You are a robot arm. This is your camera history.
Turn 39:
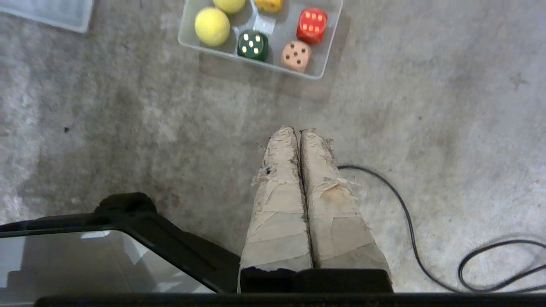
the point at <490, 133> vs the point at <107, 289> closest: The point at <107, 289>
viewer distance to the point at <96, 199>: 0.597 m
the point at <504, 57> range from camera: 0.521 m
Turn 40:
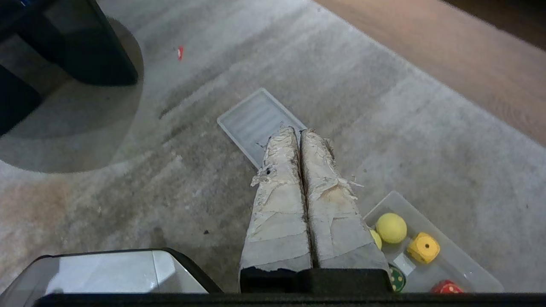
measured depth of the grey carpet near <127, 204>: 0.761 m
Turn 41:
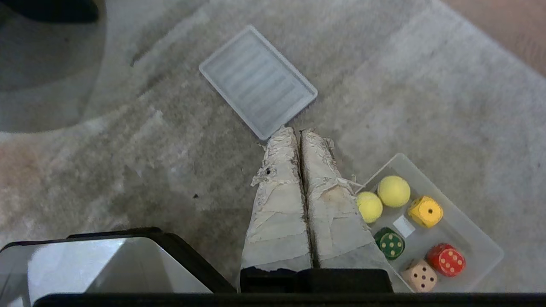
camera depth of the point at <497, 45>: 0.659 m
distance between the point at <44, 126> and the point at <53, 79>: 0.138 m
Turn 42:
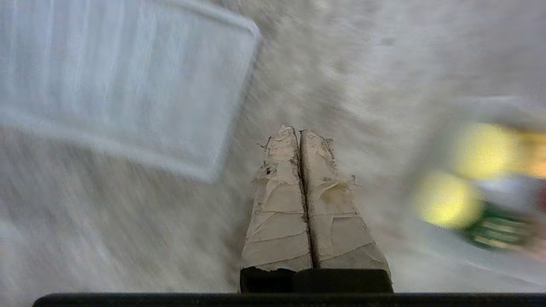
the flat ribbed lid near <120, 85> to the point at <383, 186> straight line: 0.346 m
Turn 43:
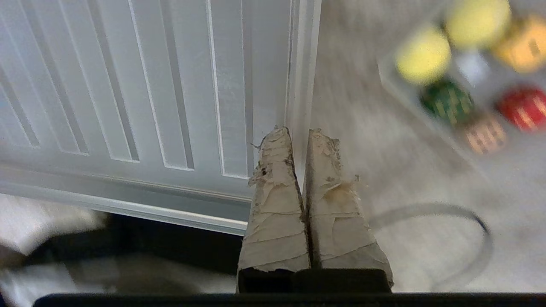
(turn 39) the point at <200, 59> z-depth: 0.554 m
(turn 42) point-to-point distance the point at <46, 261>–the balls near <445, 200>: 0.521 m
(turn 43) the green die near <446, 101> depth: 0.393 m
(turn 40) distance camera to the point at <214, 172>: 0.771 m
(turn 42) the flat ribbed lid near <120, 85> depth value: 0.315 m
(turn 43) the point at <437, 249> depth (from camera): 0.540 m
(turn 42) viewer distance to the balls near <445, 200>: 0.304 m
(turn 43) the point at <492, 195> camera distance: 0.468 m
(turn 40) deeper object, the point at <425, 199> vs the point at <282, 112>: The point at <282, 112>
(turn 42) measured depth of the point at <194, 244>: 0.374 m
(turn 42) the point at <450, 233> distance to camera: 0.375 m
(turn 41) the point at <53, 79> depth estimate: 0.765 m
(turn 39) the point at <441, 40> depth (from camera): 0.522 m
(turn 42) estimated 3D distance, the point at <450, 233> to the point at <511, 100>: 0.186 m
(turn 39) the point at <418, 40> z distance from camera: 0.524 m
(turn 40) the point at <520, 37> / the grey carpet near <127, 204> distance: 1.295 m
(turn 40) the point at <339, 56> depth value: 0.904 m
